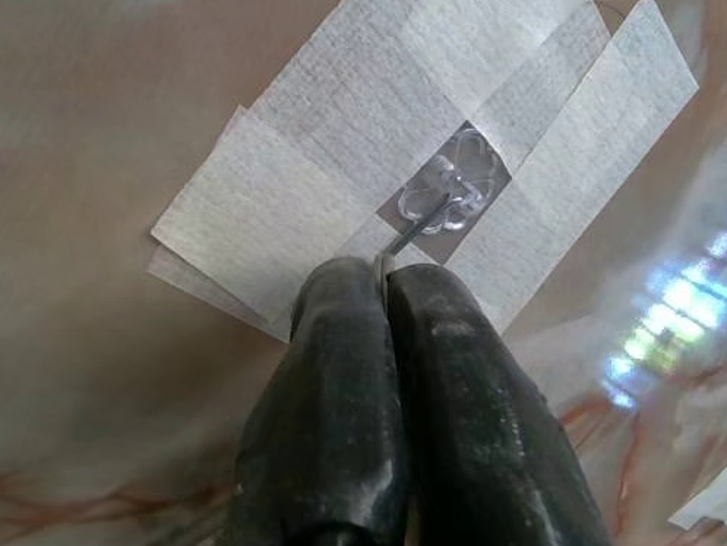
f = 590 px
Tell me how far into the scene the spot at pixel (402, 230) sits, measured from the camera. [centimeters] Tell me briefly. Relative to the camera, the spot at pixel (402, 230) sits at a depth of 12.0 cm.
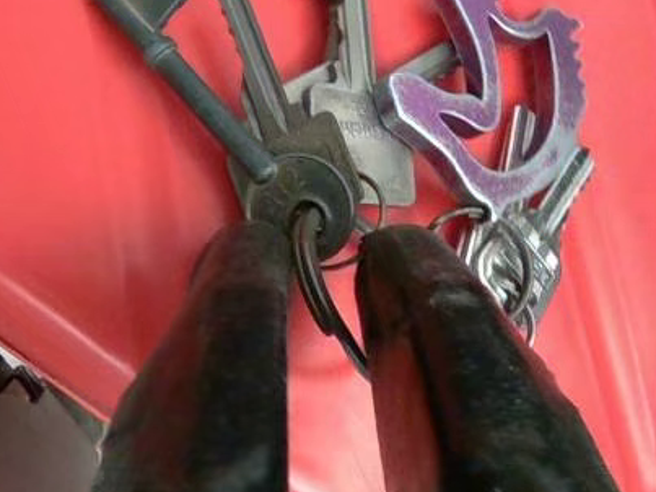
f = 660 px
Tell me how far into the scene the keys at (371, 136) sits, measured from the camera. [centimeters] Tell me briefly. Relative to the camera, the keys at (371, 136) sits at a depth of 12.5 cm.
